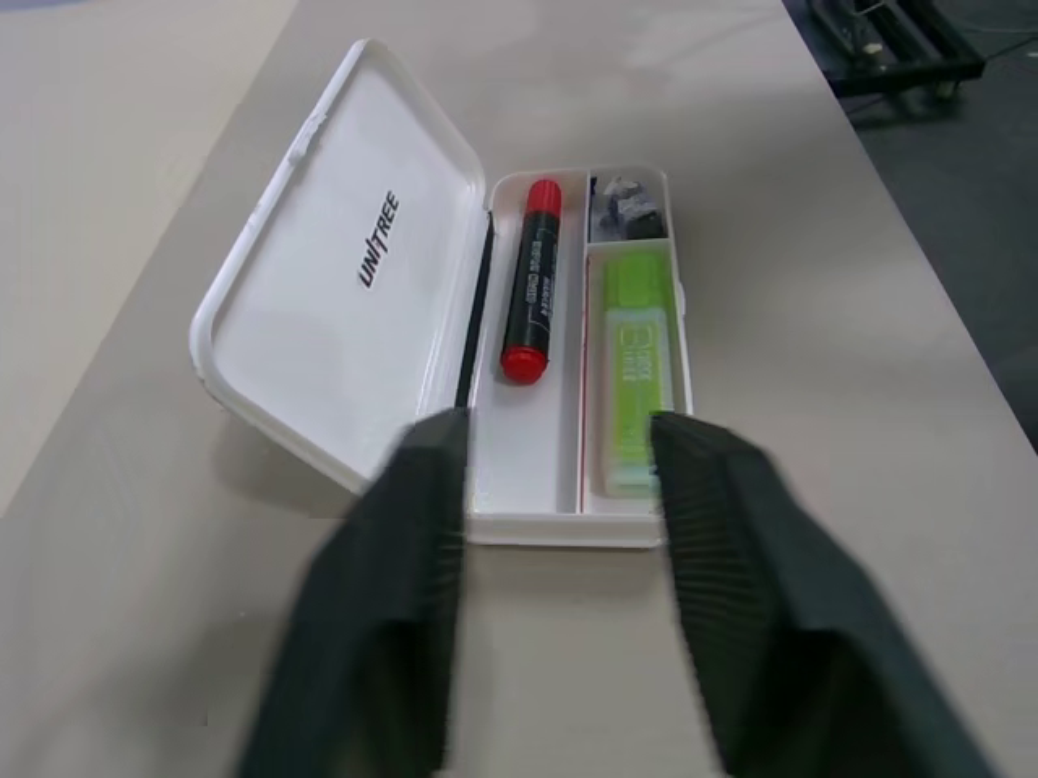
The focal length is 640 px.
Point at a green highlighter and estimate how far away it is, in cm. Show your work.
Location: (639, 388)
Endpoints: (605, 373), (670, 373)
Span in pixels = 670 - 605 = 65 px
Real span ~ 2.3 cm
Distance from the camera = focal length * real span / span in pixels = 640 * 2.3 / 65 = 22.6 cm
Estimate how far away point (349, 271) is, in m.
0.21
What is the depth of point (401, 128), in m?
0.25
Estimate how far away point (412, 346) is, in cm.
23.2
